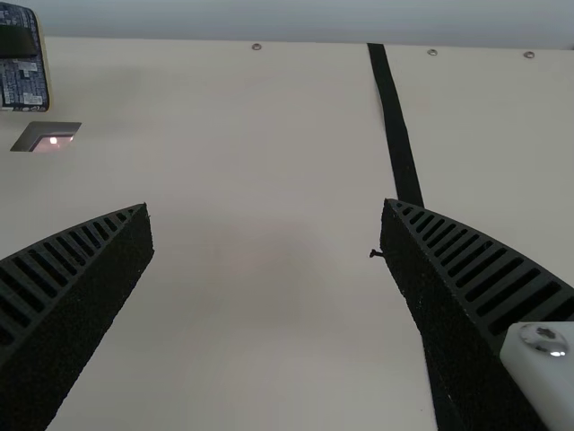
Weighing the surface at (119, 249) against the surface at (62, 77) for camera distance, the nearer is the surface at (119, 249).
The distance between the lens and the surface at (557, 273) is 303 millimeters.
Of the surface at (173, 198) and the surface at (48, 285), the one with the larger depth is the surface at (173, 198).
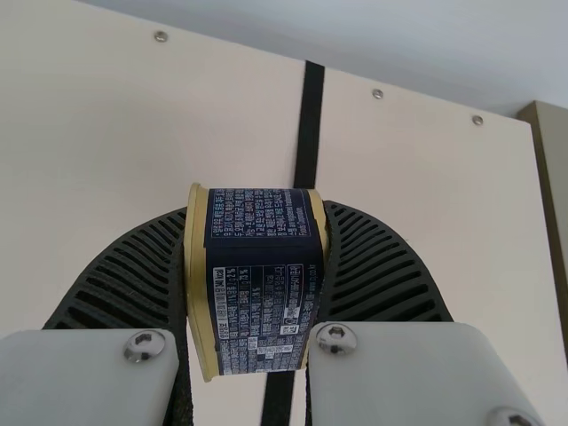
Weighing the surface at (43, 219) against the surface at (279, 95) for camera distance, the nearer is the surface at (43, 219).
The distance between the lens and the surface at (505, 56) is 429 millimeters.
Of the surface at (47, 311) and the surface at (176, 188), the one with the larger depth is the surface at (176, 188).
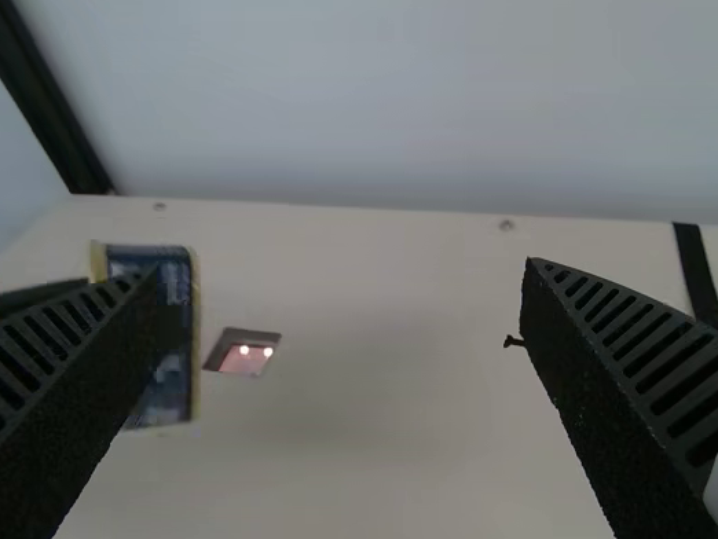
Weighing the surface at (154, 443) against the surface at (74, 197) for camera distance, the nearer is the surface at (154, 443).
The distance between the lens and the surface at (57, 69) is 702 millimeters.
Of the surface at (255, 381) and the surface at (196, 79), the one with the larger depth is the surface at (196, 79).
